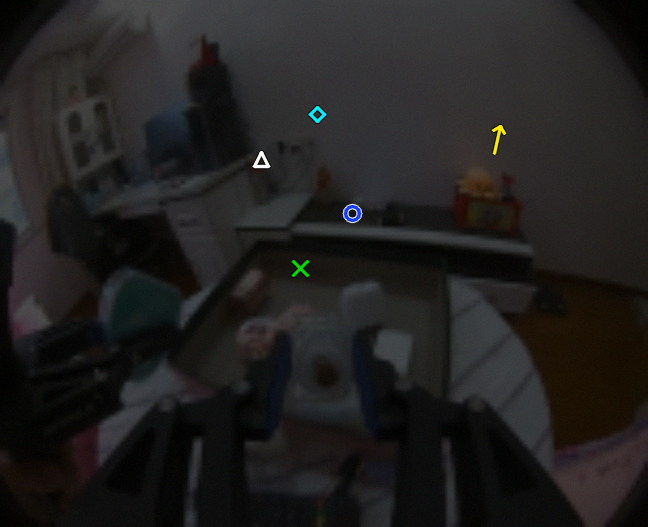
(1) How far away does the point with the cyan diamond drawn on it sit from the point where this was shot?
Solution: around 110 cm
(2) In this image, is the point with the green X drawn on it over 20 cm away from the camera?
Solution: yes
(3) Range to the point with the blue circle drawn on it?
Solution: around 123 cm
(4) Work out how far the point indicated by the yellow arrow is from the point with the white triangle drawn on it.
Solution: around 136 cm
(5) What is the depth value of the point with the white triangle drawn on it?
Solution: around 134 cm
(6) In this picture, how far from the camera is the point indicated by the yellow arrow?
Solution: around 82 cm
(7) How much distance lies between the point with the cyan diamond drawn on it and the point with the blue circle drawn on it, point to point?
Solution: around 56 cm
